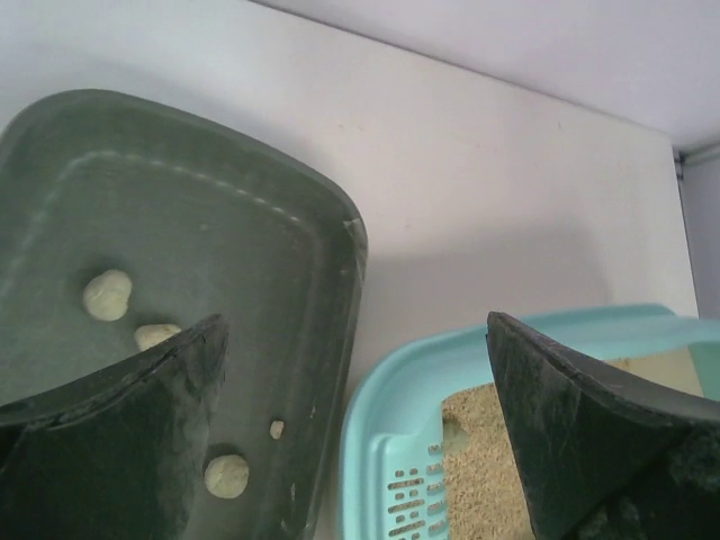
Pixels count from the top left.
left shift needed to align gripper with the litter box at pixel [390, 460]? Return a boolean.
false
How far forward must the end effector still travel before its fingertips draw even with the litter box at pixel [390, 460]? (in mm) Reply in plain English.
For the fingertips to be even with the litter box at pixel [390, 460], the arm must advance 8 mm.
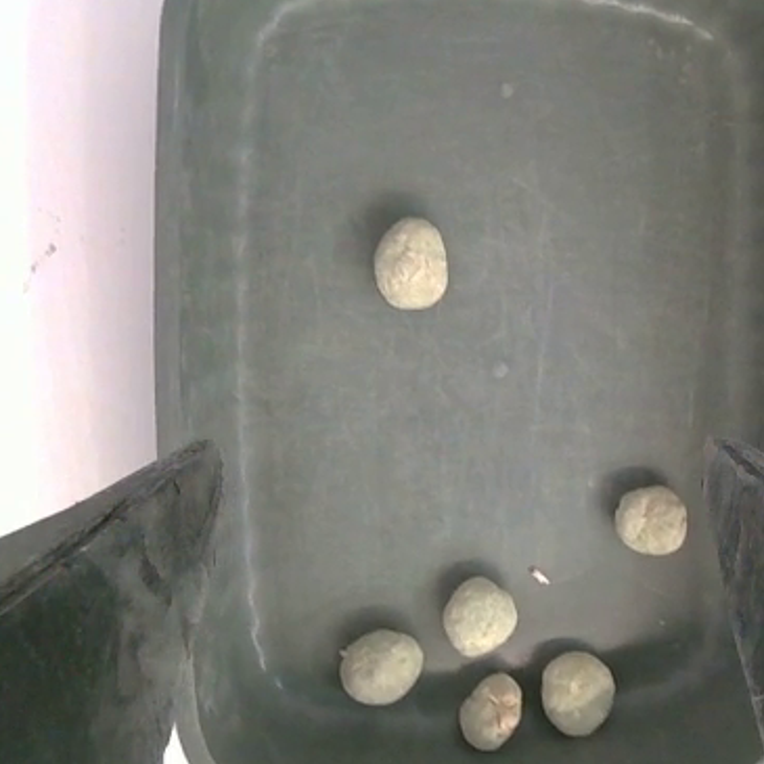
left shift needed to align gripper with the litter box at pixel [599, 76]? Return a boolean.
false
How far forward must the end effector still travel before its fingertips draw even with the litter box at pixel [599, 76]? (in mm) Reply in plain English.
For the fingertips to be even with the litter box at pixel [599, 76], the arm must advance 234 mm.
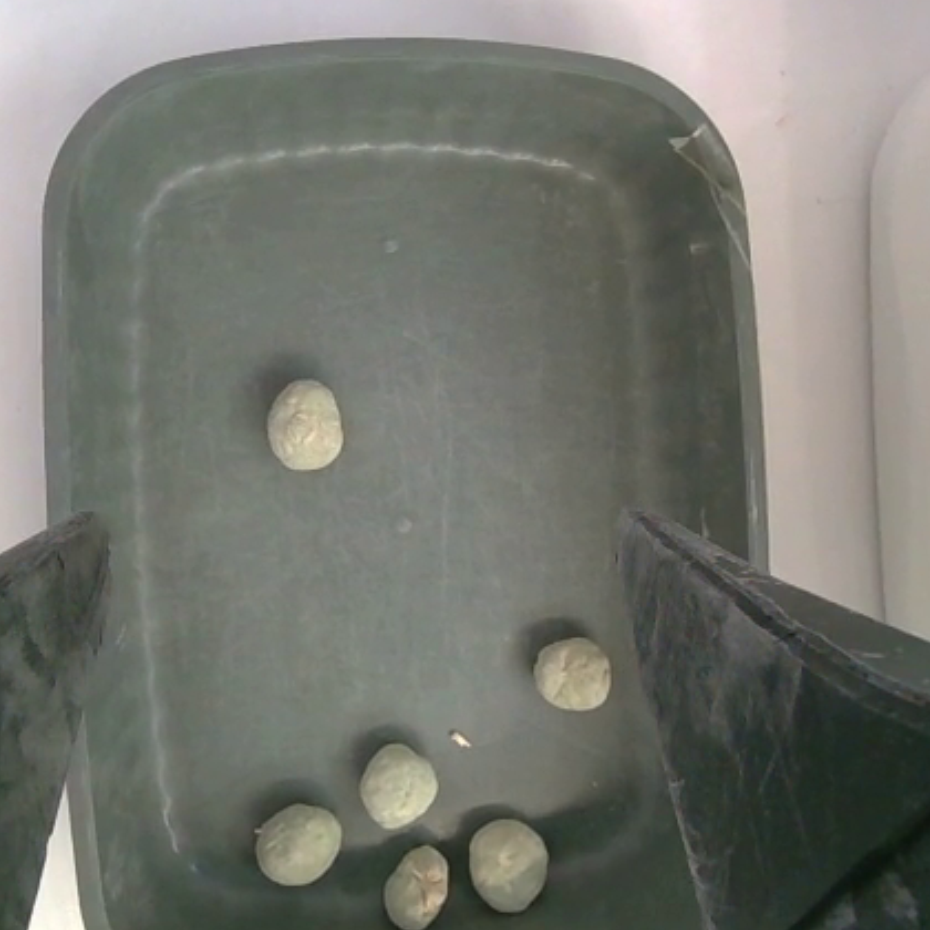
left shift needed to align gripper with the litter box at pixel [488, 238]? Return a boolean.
false
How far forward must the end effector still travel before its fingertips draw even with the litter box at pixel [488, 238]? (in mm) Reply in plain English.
For the fingertips to be even with the litter box at pixel [488, 238], the arm must advance 217 mm.
